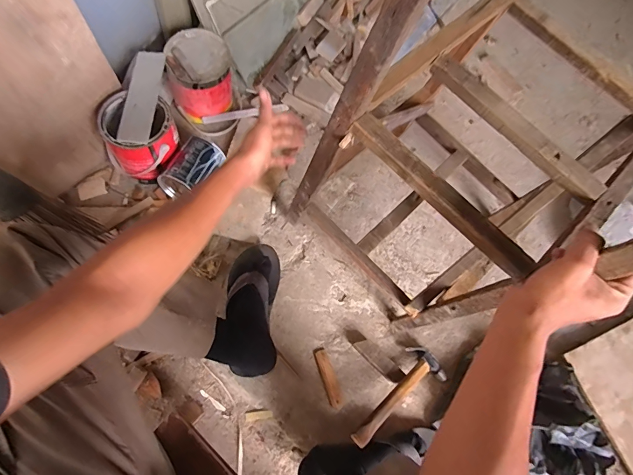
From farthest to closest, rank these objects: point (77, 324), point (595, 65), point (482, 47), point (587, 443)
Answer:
1. point (482, 47)
2. point (587, 443)
3. point (595, 65)
4. point (77, 324)

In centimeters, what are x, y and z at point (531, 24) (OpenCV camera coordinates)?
(33.6, -33.7, 62.3)

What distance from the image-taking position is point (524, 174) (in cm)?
104.7

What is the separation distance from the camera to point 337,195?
932mm

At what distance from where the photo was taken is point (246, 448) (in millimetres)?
734

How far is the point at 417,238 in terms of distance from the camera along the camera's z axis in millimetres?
930

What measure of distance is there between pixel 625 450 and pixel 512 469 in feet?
2.29

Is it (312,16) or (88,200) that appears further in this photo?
(312,16)

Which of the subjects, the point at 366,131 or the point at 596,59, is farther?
the point at 596,59

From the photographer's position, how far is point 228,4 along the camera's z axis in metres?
0.89

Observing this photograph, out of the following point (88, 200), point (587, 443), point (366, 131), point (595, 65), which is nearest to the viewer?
point (366, 131)

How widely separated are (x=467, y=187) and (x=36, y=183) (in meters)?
1.05

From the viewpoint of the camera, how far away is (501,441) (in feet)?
1.08

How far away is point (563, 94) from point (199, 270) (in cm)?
116.7

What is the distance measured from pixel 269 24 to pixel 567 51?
2.303 feet

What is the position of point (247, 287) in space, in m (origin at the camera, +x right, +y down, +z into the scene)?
(-0.141, 0.101, 0.734)

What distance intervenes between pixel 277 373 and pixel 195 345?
229mm

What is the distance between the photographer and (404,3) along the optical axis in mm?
340

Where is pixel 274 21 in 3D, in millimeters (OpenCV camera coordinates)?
(-119, -589, 1004)

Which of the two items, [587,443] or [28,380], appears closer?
[28,380]

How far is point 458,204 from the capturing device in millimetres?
480

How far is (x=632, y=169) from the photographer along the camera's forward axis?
544mm

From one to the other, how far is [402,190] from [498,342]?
634 mm
